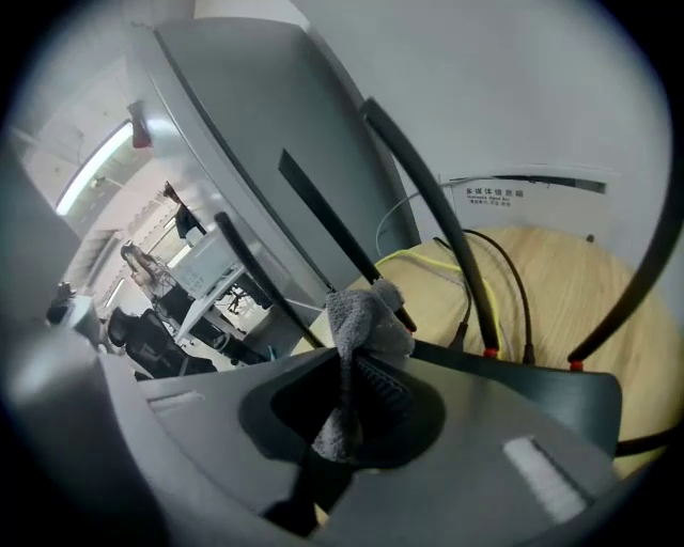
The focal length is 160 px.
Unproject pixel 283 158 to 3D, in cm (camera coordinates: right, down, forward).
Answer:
(-3.8, -7.0, 8.6)

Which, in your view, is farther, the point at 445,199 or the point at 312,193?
the point at 312,193

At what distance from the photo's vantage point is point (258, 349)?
660 millimetres

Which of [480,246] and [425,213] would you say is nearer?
[480,246]

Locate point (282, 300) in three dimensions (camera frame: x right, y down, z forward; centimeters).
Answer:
(-4.7, 2.3, 11.9)

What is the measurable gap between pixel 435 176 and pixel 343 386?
0.38m

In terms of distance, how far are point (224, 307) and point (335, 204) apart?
10.847ft

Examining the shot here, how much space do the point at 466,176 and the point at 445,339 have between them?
286mm

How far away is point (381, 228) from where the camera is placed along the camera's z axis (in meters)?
0.55

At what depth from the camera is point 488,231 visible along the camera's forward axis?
0.23 metres

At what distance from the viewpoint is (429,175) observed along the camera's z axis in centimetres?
6.0

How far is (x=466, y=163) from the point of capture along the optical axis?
0.22 meters

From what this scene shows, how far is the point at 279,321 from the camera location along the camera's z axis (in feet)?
2.44

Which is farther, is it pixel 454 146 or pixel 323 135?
pixel 323 135

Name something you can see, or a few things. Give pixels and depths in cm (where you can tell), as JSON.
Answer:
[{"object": "cables", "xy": [440, 243]}, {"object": "black router", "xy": [535, 390]}, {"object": "grey cloth", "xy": [362, 321], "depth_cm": 10.1}, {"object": "antennas", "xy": [433, 197], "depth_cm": 6.3}, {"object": "white wall", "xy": [514, 84]}]

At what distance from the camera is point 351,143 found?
42.3 centimetres

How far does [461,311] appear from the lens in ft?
0.56

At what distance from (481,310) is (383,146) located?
1.960 feet
